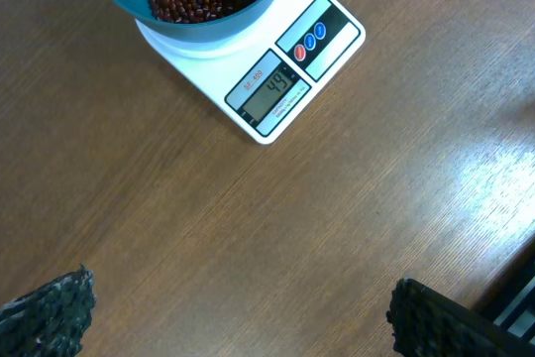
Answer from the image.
For the TCP to aim directly at the display located at (276, 85), the required in-plane correction is 0.028 m right and 0.017 m up.
For the TCP to aim directly at the scale located at (261, 70), the required in-plane correction is 0.013 m right and 0.030 m up.
Moving straight along its axis, the tool tip reaches the level of the display located at (276, 85) after 0.247 m.
The axial distance from the jaws to the scale located at (261, 70) is 0.252 m.
